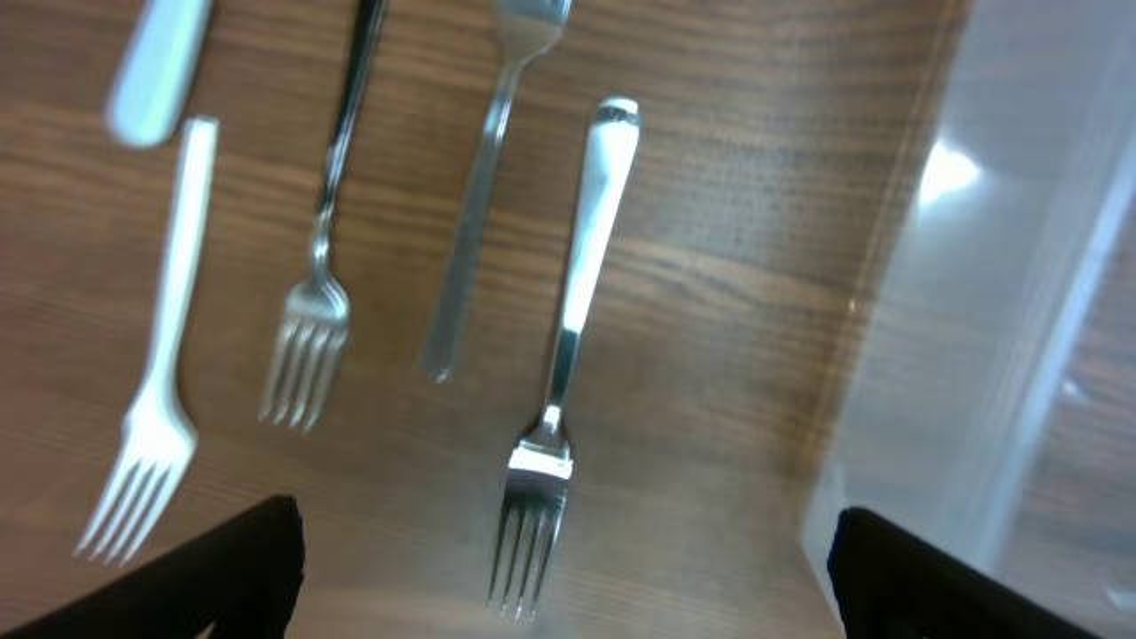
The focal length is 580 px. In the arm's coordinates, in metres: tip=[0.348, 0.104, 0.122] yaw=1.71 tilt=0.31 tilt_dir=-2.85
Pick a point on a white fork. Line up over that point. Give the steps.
White fork: at (160, 437)
Where the gripper would land: (584, 362)
Gap right in the picture ≈ -0.171 m
Gap up in the picture ≈ -0.036 m
Picture right, in the arm's axes = (cos(yaw), sin(yaw)) = (cos(1.71), sin(1.71)) = (-0.139, 0.990)
Picture up, in the arm's axes = (-sin(yaw), cos(yaw)) = (-0.990, -0.139)
Move = gap right × picture right + gap up × picture up = -0.171 × (-0.139, 0.990) + (-0.036) × (-0.990, -0.139) = (0.059, -0.164) m
Target = tip + move = (0.348, 0.104) + (0.059, -0.164) = (0.407, -0.060) m
Distance to move = √(0.059² + (-0.164)²) = 0.174 m
Lined up to begin with (within 0.02 m)? 0.174 ≥ 0.02, so no
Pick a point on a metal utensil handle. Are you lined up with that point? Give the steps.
Metal utensil handle: at (613, 135)
Where the gripper would land: (584, 362)
Gap right in the picture ≈ 0.009 m
Gap up in the picture ≈ 0.083 m
Picture right, in the arm's axes = (cos(yaw), sin(yaw)) = (cos(1.71), sin(1.71)) = (-0.139, 0.990)
Picture up, in the arm's axes = (-sin(yaw), cos(yaw)) = (-0.990, -0.139)
Move = gap right × picture right + gap up × picture up = 0.009 × (-0.139, 0.990) + 0.083 × (-0.990, -0.139) = (-0.083, -0.003) m
Target = tip + move = (0.348, 0.104) + (-0.083, -0.003) = (0.265, 0.101) m
Distance to move = √((-0.083)² + (-0.003)²) = 0.083 m
Lined up (within 0.02 m)? 0.083 ≥ 0.02, so no
